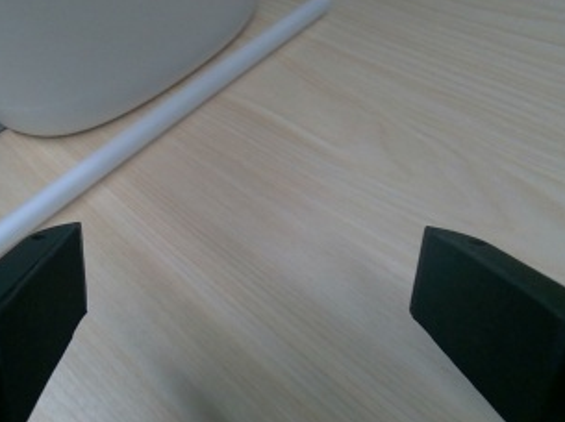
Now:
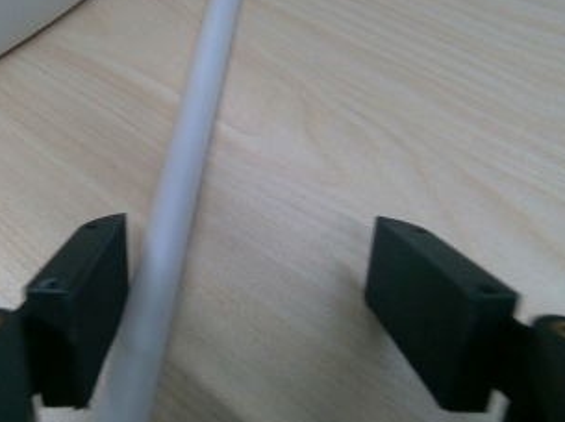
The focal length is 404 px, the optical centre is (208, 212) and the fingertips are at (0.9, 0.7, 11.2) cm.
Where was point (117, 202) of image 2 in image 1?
[245, 188]
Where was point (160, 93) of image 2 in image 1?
[273, 118]
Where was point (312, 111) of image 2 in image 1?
[387, 132]
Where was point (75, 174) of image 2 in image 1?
[215, 170]
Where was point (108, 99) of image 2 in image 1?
[236, 122]
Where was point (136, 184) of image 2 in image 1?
[257, 177]
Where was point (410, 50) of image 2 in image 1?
[467, 87]
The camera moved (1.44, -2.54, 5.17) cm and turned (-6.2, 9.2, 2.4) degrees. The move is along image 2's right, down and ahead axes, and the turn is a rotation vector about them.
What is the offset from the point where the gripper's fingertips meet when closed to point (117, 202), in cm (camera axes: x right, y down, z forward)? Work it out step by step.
In image 1: (245, 188)
Lens distortion: small
Without the rotation = (245, 188) rotated by (6.2, -9.2, -2.4) degrees = (178, 143)
Shift in x = 178 - 117 = 61 px
Pixels from centre = 178 - 208 = -30 px
Depth = (focal length * move right - pixels from centre * move ahead) / shift = (404 * 1.44 - (-30) * 5.17) / 61 = (581.76 - (-155.1)) / 61 = 736.86 / 61 = 12.1 cm
Right of the camera = (x - centre x) * depth / focal length = (117 - 208) * 12.1 / 404 = -2.7 cm
Down from the camera = (y - centre y) * depth / focal length = (202 - 212) * 12.1 / 404 = -0.3 cm
From the fingertips = (right, down, depth) - fingertips = (-2.7, -0.3, 12.1) - (0.9, 0.7, 11.2) = (-3.6, -1.0, 0.9) cm
Between the fingers? maybe
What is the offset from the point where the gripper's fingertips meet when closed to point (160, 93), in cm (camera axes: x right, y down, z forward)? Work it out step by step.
In image 1: (273, 118)
Lens distortion: small
Without the rotation = (273, 118) rotated by (6.2, -9.2, -2.4) degrees = (204, 71)
Shift in x = 204 - 160 = 44 px
Pixels from centre = 204 - 208 = -4 px
Depth = (focal length * move right - pixels from centre * move ahead) / shift = (404 * 1.44 - (-4) * 5.17) / 44 = (581.76 - (-20.68)) / 44 = 602.44 / 44 = 13.7 cm
Right of the camera = (x - centre x) * depth / focal length = (160 - 208) * 13.7 / 404 = -1.6 cm
Down from the camera = (y - centre y) * depth / focal length = (93 - 212) * 13.7 / 404 = -4.0 cm
From the fingertips = (right, down, depth) - fingertips = (-1.6, -4.0, 13.7) - (0.9, 0.7, 11.2) = (-2.5, -4.7, 2.5) cm
Between the fingers? no
